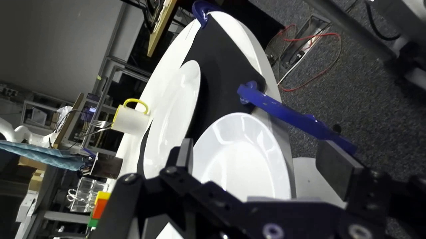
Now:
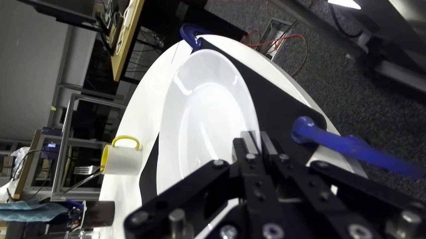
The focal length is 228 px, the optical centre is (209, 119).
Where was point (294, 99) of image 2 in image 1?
[250, 65]
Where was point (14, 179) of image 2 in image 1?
[56, 131]
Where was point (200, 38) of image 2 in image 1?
[209, 14]
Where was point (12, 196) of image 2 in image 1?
[52, 145]
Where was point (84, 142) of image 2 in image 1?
hidden
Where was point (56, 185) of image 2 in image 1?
[86, 141]
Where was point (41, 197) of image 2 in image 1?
[74, 151]
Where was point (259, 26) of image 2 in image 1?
[297, 20]
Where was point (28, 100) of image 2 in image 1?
[79, 67]
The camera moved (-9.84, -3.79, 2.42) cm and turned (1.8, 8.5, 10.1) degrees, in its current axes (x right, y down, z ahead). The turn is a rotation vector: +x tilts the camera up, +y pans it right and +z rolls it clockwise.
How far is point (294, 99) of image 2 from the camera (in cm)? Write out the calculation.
Match in image 1: (250, 65)
Lens distortion: small
With the camera's turn undone = (250, 65) rotated by (-1.8, -8.5, -10.1) degrees = (207, 70)
Parallax in x = 207 - 294 = -87 px
Pixels from centre = 207 - 209 = -2 px
Depth = (focal length * move right - pixels from centre * move ahead) / parallax = (228 * (-9.84) - (-2) * 2.42) / (-87) = (-2243.52 - (-4.84)) / (-87) = -2238.68 / (-87) = 25.7 cm
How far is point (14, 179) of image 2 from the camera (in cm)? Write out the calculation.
Match in image 1: (56, 131)
Lens distortion: small
With the camera's turn undone = (56, 131) rotated by (-1.8, -8.5, -10.1) degrees = (6, 173)
Parallax in x = 6 - 14 = -8 px, too small to triangulate
Estimated depth ≈ 209.6 cm
